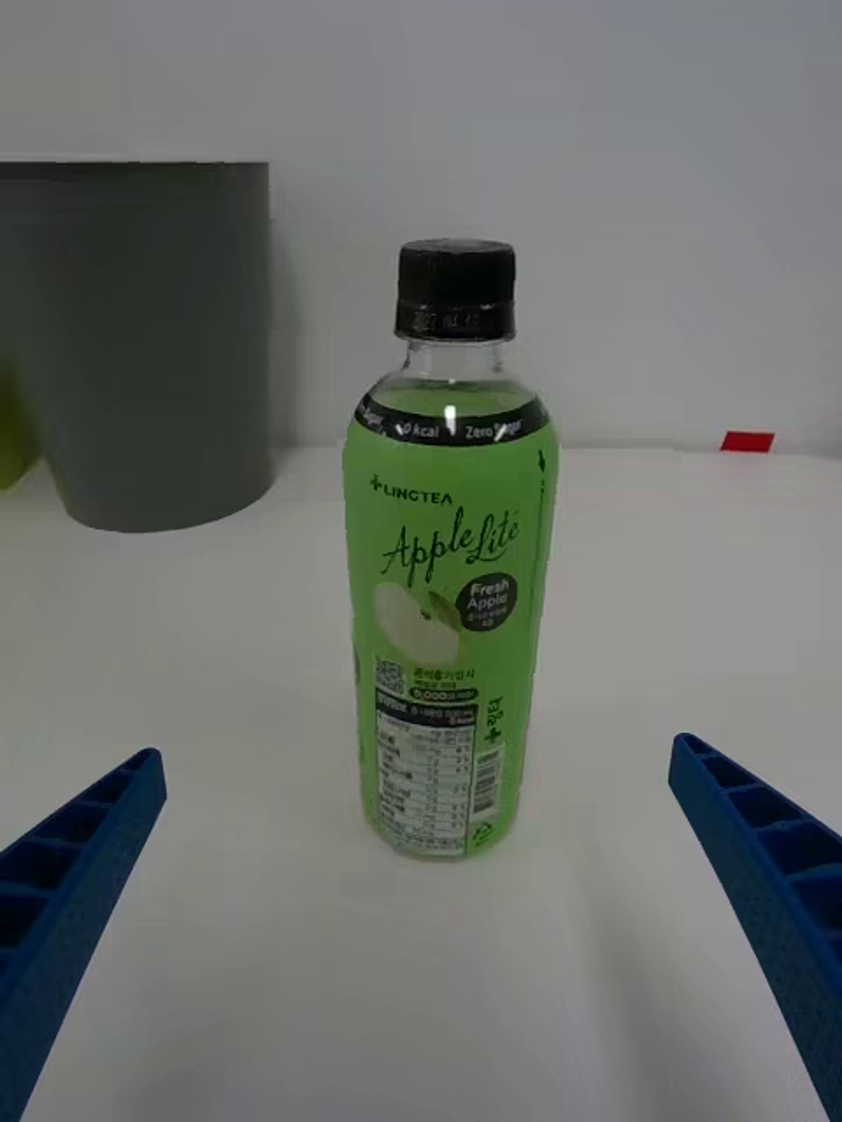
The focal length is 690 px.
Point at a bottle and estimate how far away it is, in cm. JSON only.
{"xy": [448, 579], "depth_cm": 18.5}
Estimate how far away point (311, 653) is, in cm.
35.7
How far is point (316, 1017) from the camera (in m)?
0.20
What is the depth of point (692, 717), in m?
0.32
